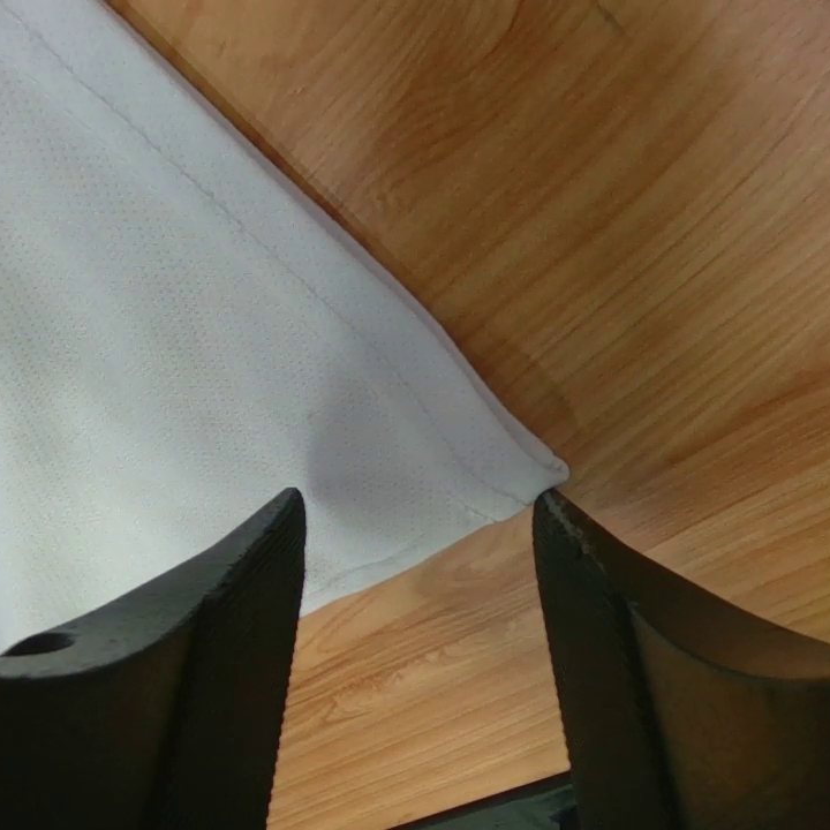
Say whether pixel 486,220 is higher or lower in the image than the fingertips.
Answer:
Higher
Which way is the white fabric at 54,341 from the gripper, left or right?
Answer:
Left
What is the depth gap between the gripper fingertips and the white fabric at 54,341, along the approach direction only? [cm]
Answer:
2.4 centimetres
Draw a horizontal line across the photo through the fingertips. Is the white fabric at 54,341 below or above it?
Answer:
Above
